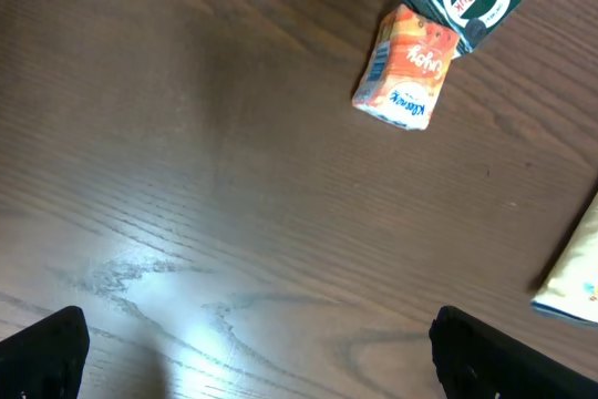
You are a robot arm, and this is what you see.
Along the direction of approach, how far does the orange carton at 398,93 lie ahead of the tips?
18.8 cm
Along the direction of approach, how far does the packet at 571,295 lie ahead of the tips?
18.4 cm
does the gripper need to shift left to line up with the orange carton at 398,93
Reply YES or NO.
NO
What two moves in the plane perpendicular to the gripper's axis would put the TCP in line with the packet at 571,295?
right: 28.9 cm; down: 14.9 cm
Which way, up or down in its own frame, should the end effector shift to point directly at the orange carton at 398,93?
up
